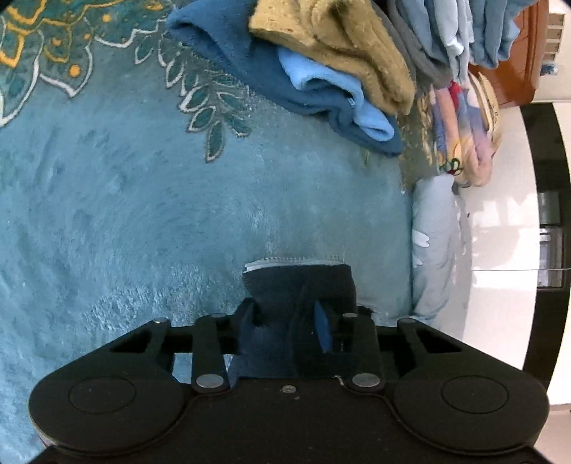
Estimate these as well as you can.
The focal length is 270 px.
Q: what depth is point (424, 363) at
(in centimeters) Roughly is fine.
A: 6 centimeters
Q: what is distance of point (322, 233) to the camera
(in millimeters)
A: 237 millimeters
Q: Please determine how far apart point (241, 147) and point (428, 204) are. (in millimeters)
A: 373 millimeters
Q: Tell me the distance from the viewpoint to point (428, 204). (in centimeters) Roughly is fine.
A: 42 centimeters
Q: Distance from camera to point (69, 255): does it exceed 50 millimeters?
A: Yes
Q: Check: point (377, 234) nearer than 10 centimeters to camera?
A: No
